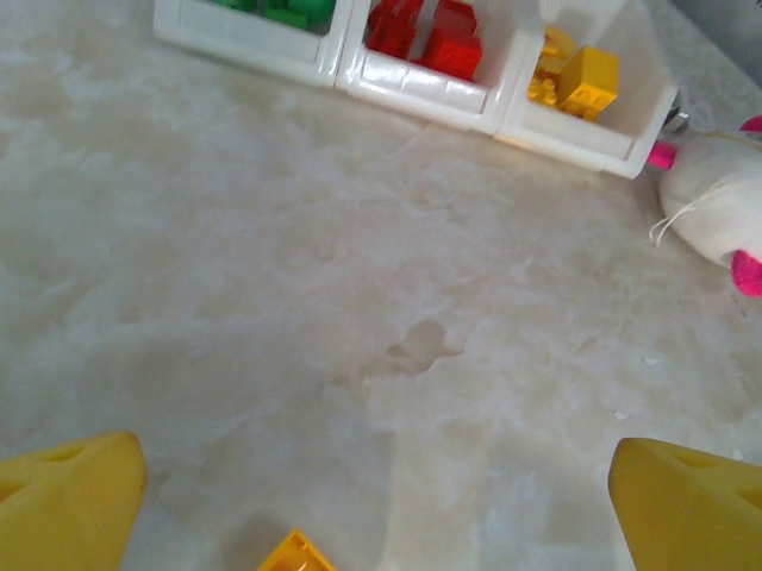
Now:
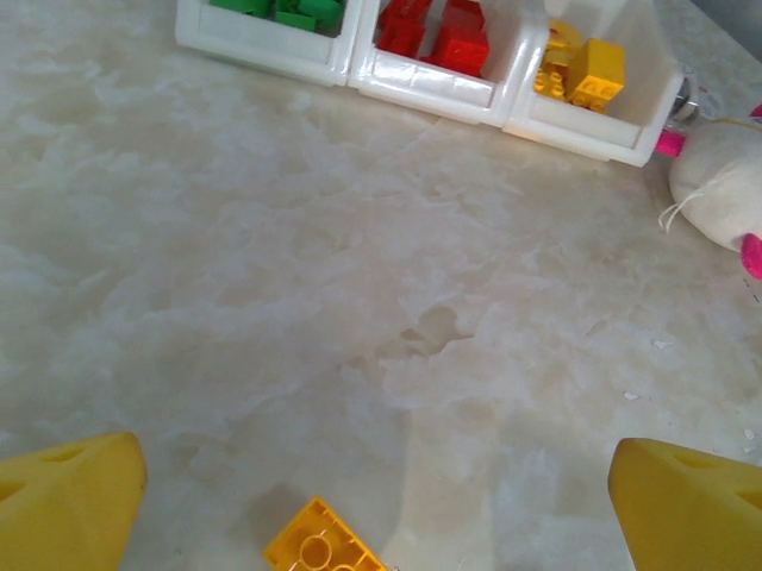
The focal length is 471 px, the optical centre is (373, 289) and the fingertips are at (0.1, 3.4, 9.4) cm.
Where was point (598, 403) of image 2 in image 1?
[588, 424]
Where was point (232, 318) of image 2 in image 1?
[209, 332]
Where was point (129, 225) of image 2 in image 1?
[99, 230]
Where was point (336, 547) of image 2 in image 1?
out of view
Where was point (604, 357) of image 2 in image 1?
[594, 375]
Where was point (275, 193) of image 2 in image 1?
[257, 198]
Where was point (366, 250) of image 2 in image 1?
[351, 261]
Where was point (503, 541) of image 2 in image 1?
out of view
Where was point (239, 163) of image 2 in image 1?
[220, 166]
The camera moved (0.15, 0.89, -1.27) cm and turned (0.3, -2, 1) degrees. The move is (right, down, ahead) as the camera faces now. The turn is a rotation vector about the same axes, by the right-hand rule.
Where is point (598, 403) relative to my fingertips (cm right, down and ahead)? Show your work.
Same point in image 1: (588, 424)
Lens distortion: small
Without the rotation = (588, 424) rotated by (-0.3, 2, -1) degrees = (611, 425)
Shift in y = 425 − 403 = 22 px
Pixels from centre = 425 − 289 = 136 px
Depth = (focal length × move down − pixels from centre × move ahead) / shift = (471 × 0.89 − 136 × (-1.27)) / 22 = (419.19 − (-172.72)) / 22 = 591.91 / 22 = 26.9 cm
Right of the camera ≈ 13.0 cm
Down from the camera ≈ 6.6 cm
From the fingertips = (right, down, depth) − fingertips = (13.0, 6.6, 26.9) − (0.1, 3.4, 9.4) = (12.9, 3.2, 17.5) cm
Would the fingertips close on that exact spot? no
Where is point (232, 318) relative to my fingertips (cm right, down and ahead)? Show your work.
Same point in image 1: (209, 332)
Lens distortion: small
Without the rotation = (209, 332) rotated by (-0.3, 2, -1) degrees = (228, 337)
Shift in y = 337 − 318 = 19 px
Pixels from centre = 337 − 289 = 48 px
Depth = (focal length × move down − pixels from centre × move ahead) / shift = (471 × 0.89 − 48 × (-1.27)) / 19 = (419.19 − (-60.96)) / 19 = 480.15 / 19 = 25.3 cm
Right of the camera = (x − centre x) × depth / focal length = (232 − 373) × 25.3 / 471 = -7.6 cm
Down from the camera = (y − centre y) × depth / focal length = (318 − 289) × 25.3 / 471 = 1.6 cm
From the fingertips = (right, down, depth) − fingertips = (-7.6, 1.6, 25.3) − (0.1, 3.4, 9.4) = (-7.7, -1.8, 15.9) cm
Would the fingertips close on that exact spot? no
